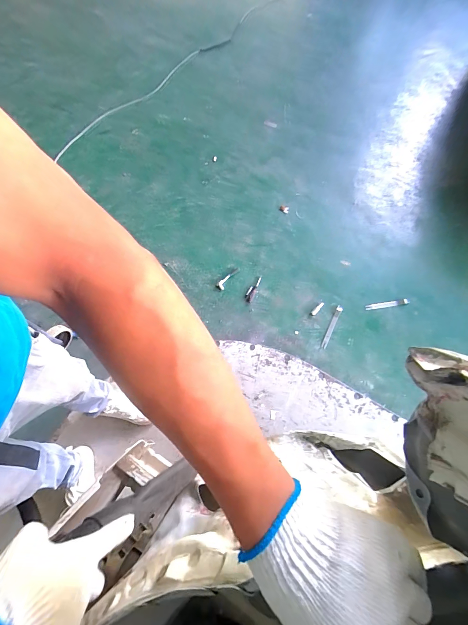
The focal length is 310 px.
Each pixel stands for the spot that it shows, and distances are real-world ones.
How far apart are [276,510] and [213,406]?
92 mm

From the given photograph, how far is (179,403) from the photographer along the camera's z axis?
19.8 centimetres

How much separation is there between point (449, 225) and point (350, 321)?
0.78m

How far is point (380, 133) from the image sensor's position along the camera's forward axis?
182.0 cm

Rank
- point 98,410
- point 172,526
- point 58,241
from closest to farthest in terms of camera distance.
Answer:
1. point 58,241
2. point 172,526
3. point 98,410

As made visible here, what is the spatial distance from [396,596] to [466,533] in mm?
119

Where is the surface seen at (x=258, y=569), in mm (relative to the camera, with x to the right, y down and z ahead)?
(17, 180, 215)

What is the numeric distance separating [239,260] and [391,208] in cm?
89.4

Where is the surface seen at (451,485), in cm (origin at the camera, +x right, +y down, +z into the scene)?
(16.4, 13.1, 23.3)

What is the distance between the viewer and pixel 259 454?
0.22 metres

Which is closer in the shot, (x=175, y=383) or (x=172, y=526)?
(x=175, y=383)

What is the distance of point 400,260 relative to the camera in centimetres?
157.1

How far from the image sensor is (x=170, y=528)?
537mm

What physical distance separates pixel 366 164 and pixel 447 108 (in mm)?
748

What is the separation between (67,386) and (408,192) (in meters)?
1.89

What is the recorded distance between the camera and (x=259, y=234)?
1642 mm

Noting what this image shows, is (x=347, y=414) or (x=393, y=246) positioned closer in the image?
(x=347, y=414)

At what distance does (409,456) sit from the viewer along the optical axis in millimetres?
298

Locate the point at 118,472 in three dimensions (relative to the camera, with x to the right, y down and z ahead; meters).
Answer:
(-0.235, 0.324, 0.622)

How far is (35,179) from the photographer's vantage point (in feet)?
0.52

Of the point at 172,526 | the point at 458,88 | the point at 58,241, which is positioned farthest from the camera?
the point at 458,88

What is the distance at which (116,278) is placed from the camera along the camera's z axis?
0.18 m

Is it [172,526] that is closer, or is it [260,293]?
[172,526]
